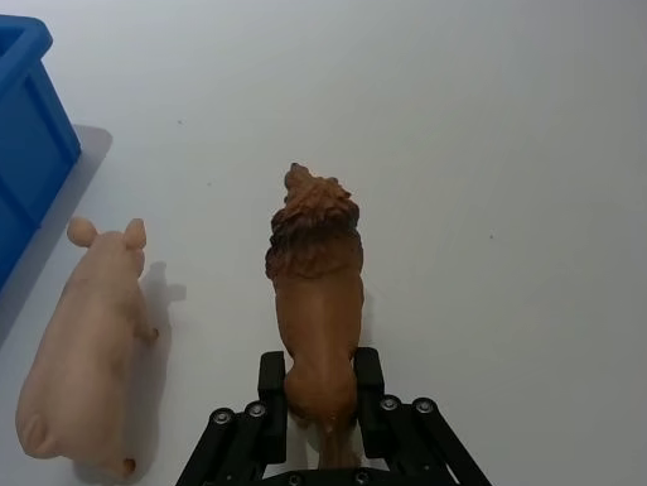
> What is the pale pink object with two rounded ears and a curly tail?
A toy pig
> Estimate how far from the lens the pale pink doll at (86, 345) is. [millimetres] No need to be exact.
161
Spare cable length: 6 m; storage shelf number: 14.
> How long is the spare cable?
The spare cable is 6 m long.
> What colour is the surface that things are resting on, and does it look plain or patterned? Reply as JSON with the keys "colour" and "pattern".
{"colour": "white", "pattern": "plain"}
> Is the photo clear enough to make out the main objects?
Yes, the main objects are clear enough to make out.
